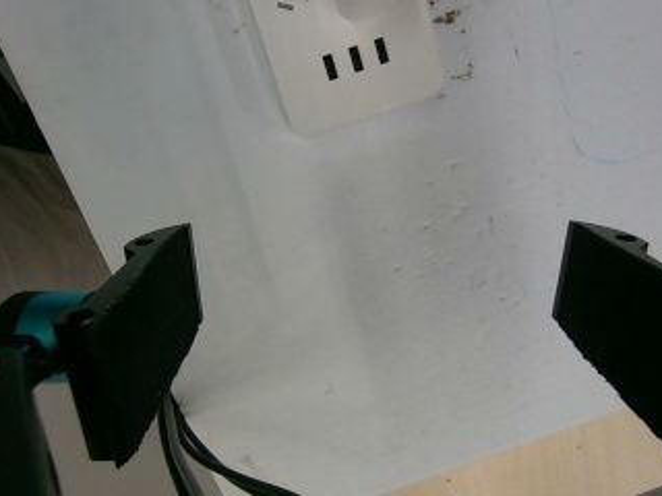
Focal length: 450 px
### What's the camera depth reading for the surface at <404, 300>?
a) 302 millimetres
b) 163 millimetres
a

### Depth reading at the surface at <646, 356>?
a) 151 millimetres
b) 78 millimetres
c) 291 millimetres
b

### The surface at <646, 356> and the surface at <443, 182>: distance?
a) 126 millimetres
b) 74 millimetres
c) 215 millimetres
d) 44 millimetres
c

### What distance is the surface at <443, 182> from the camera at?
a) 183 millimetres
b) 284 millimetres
b

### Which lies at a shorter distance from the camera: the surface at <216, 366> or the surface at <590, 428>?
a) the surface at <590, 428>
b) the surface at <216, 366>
b

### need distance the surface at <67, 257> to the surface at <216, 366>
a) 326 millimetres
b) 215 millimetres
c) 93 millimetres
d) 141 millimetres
b

